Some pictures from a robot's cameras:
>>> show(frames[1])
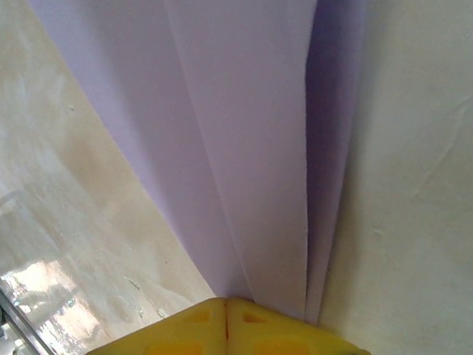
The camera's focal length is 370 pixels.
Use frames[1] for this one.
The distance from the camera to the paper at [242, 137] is 7.4 cm.
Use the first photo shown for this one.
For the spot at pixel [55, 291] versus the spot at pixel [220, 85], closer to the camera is the spot at pixel [220, 85].
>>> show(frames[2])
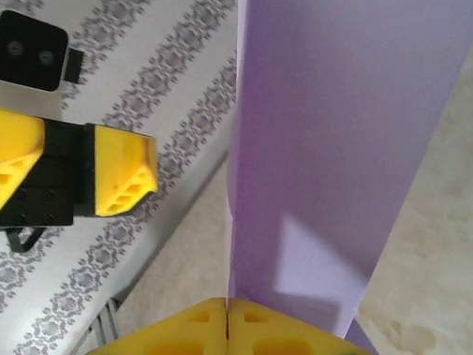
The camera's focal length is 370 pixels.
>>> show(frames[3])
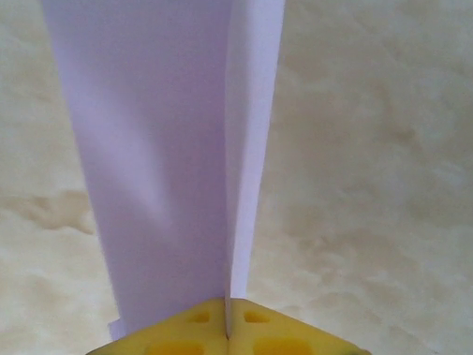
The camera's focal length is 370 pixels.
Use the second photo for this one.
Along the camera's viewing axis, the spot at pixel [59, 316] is 73.9 cm out.
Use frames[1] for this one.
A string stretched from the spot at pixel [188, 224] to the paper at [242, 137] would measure 3.1 cm.
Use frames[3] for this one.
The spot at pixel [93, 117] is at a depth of 24.0 cm.
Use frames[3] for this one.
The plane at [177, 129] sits 23.7 cm from the camera.
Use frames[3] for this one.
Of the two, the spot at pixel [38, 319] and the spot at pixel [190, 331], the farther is the spot at pixel [38, 319].
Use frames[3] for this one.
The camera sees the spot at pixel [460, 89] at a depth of 23.5 cm.
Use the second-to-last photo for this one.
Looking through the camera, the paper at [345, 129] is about 8.4 cm away.
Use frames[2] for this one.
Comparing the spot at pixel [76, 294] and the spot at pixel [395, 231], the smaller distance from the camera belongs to the spot at pixel [395, 231].
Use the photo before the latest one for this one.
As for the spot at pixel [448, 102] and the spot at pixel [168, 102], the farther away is the spot at pixel [168, 102].
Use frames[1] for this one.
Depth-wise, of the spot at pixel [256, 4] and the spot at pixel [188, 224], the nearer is the spot at pixel [256, 4].
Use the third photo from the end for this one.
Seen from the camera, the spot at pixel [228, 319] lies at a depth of 7.8 cm.
